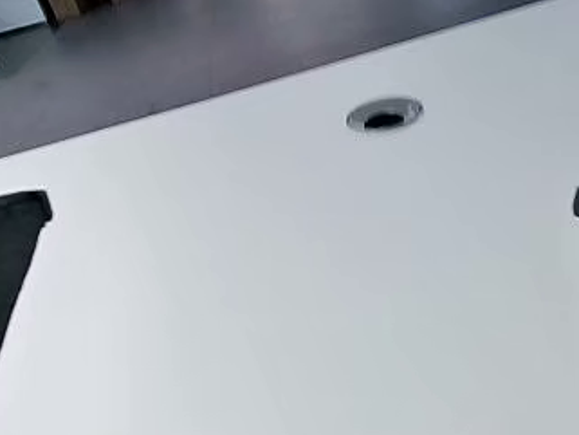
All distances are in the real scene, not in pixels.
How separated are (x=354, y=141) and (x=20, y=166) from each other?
14.20 inches

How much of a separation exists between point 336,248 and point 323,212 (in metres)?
0.045

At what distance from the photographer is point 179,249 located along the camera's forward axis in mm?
372

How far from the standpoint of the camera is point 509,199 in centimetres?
31.9

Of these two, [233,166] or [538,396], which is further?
[233,166]

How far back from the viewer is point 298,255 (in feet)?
1.079

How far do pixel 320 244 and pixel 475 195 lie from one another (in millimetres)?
103

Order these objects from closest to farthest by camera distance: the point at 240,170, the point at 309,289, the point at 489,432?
the point at 489,432 → the point at 309,289 → the point at 240,170

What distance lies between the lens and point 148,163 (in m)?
0.513

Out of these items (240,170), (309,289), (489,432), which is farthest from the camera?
(240,170)

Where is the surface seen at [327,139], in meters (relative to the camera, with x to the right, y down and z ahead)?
(0.032, -0.066, 0.458)

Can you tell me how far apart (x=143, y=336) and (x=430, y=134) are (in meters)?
0.255

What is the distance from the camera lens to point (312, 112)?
514mm

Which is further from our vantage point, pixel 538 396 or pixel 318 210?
pixel 318 210

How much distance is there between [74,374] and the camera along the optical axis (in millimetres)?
295

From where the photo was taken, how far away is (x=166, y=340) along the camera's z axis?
0.977 ft

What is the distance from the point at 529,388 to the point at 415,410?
4.5 cm

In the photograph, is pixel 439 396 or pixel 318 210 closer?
pixel 439 396

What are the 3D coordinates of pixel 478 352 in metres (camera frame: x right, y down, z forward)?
(0.081, 0.058, 0.228)

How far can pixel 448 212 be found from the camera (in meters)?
0.325

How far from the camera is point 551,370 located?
0.211 m

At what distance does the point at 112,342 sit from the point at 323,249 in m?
0.125

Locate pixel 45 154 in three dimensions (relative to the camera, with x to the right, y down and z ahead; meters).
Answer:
(-0.256, -0.068, 0.610)
